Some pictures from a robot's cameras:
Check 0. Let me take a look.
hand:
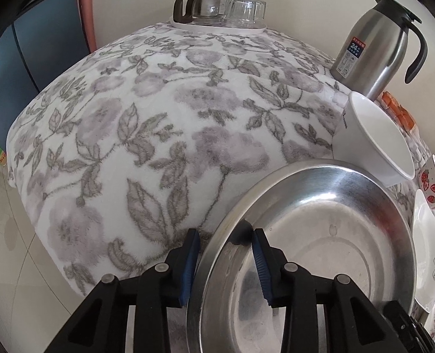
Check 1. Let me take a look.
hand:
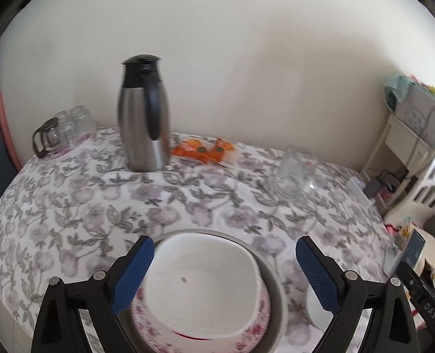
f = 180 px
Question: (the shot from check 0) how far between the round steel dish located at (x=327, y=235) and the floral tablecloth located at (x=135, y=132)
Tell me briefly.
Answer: Around 20.3cm, point to point.

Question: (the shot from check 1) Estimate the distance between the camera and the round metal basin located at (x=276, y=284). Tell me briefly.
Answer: Approximately 20.8cm.

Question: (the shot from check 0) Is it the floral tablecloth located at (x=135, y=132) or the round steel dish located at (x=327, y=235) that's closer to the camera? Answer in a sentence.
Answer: Pretty sure it's the round steel dish.

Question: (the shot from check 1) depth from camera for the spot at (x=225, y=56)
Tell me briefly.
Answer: About 43.5cm.

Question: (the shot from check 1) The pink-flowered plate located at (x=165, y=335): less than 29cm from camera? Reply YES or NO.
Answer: YES

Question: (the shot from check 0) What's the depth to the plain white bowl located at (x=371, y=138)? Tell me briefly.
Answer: Roughly 10.9cm from the viewpoint.

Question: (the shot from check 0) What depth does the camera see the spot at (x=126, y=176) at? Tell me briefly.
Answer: Roughly 14.1cm.

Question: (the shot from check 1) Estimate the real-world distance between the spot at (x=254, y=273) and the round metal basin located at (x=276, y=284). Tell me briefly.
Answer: Roughly 8.1cm in a straight line.

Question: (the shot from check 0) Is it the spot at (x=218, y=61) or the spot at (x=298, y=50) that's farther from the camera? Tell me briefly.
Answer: The spot at (x=298, y=50).

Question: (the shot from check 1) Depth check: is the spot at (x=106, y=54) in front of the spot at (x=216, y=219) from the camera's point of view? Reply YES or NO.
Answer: NO

